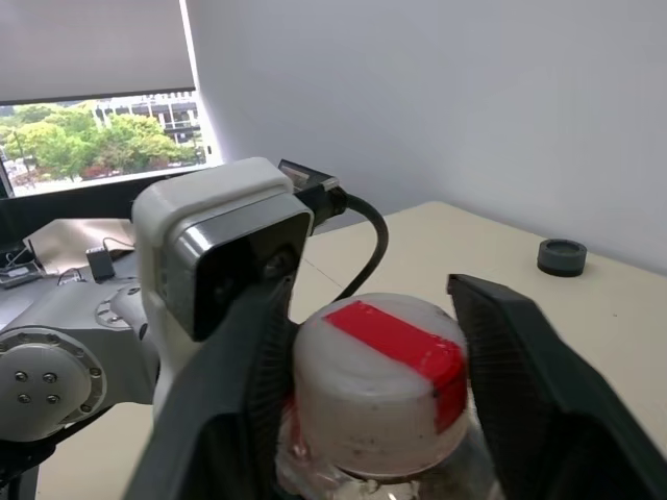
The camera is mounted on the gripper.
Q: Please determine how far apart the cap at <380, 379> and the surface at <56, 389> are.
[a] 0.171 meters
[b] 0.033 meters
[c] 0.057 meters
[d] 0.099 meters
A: [a]
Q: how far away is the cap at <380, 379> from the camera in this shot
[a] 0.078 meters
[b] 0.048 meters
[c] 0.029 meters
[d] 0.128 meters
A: [a]
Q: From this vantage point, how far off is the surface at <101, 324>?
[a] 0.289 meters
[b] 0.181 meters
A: [b]
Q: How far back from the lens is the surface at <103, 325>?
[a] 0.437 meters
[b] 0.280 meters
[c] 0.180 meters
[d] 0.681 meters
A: [c]
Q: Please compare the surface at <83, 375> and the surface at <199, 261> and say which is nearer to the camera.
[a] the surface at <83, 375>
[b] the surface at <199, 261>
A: [b]
